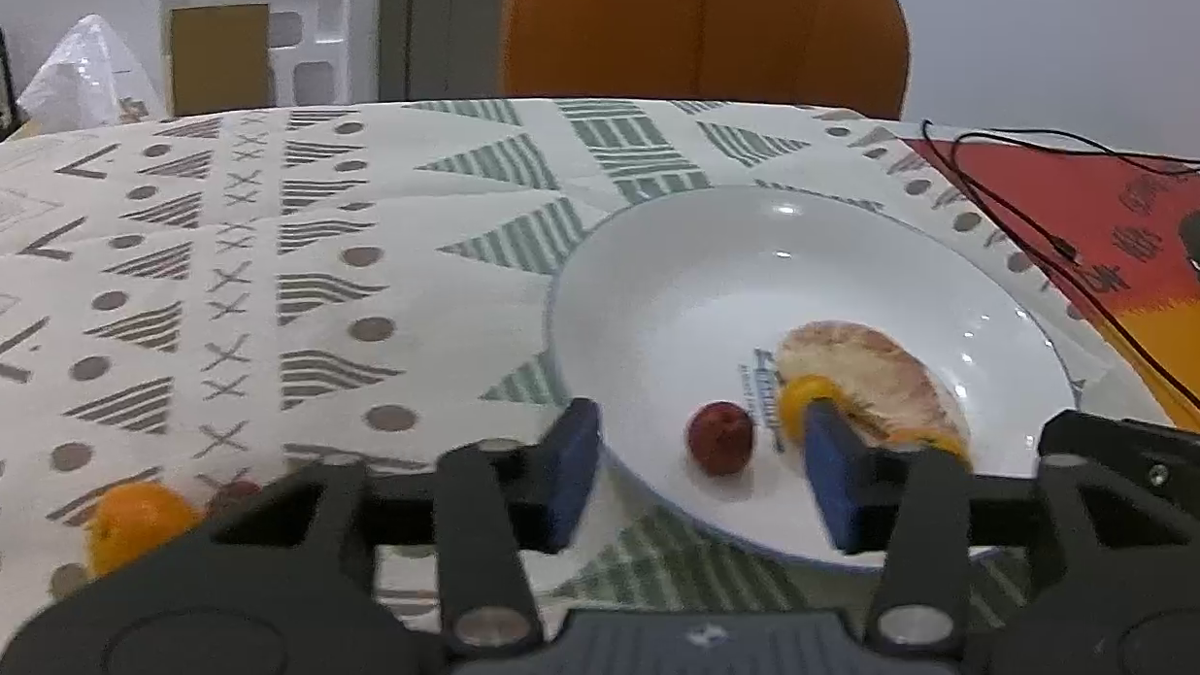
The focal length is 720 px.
> Could you tell me the width of the small dark red fruit at (720, 434)?
0.9 inches
> Find which of the plate and the small dark red fruit at (720, 434) lies farther from the camera.
the plate
